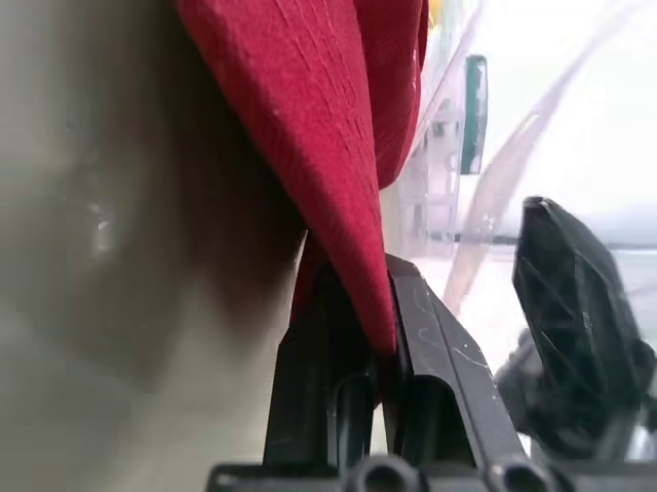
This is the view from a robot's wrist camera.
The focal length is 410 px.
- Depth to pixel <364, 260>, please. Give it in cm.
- That's 6.1 cm.
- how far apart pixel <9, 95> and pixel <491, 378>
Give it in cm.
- Around 8.8 cm, point to point.
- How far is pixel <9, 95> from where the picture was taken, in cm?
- Around 6.3 cm.
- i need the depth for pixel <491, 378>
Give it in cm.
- 6.2 cm or so.
